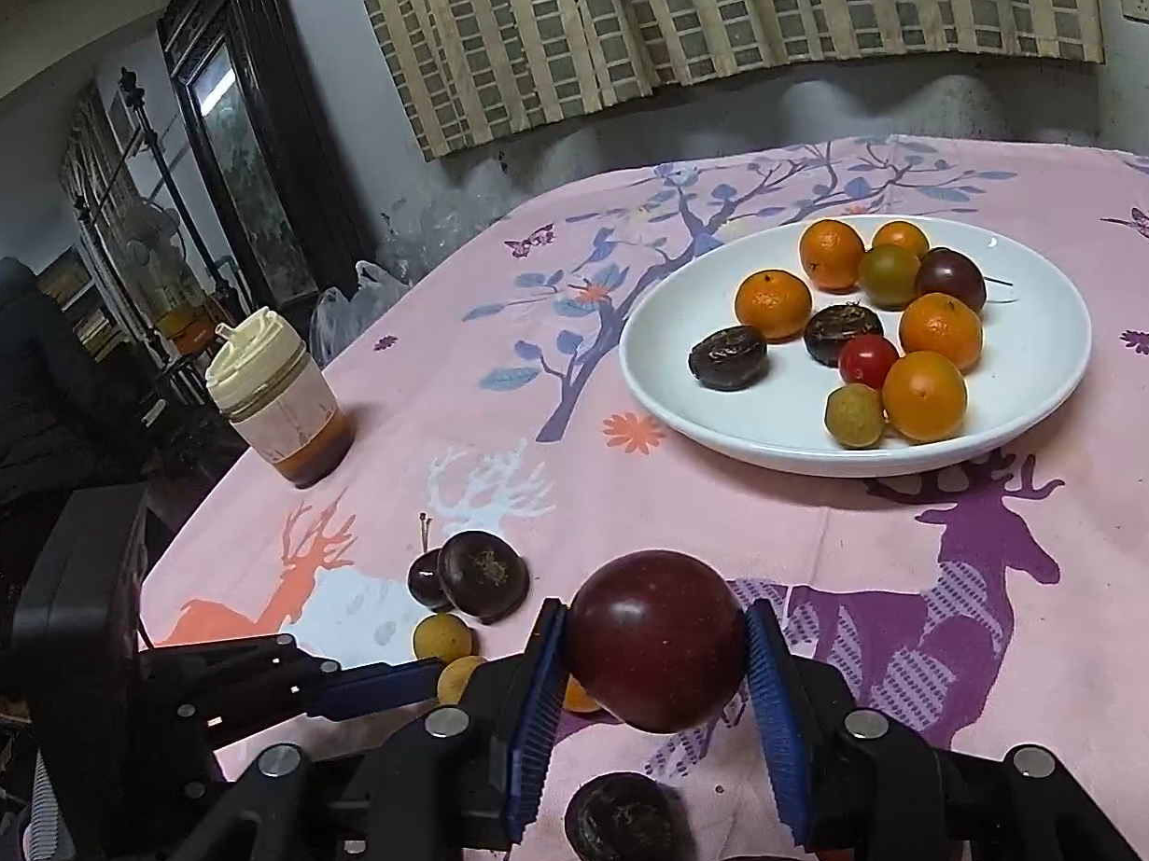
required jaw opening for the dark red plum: 0.040 m
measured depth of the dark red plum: 0.109 m
